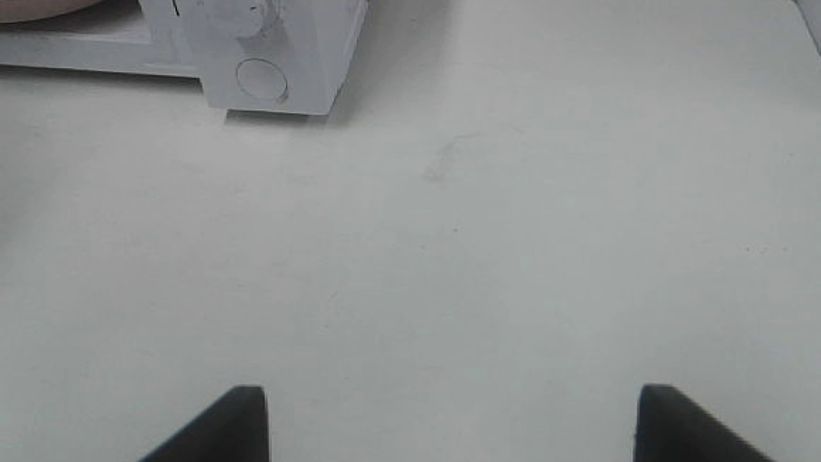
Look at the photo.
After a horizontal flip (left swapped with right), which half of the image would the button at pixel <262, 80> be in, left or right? right
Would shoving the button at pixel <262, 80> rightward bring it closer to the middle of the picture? yes
